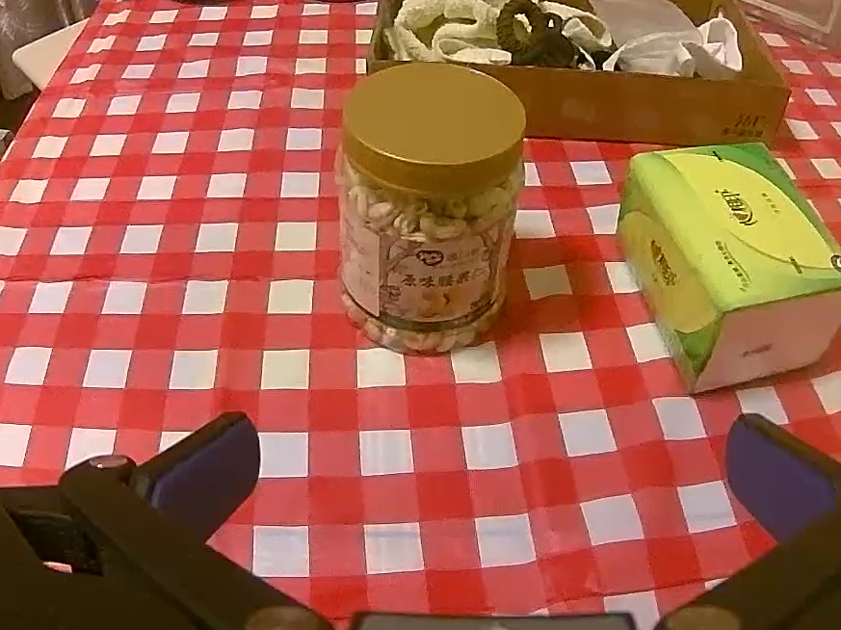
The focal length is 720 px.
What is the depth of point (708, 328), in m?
0.362
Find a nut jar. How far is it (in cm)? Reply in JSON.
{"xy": [432, 209], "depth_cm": 34.6}
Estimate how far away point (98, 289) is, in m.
0.415
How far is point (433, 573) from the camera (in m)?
0.316
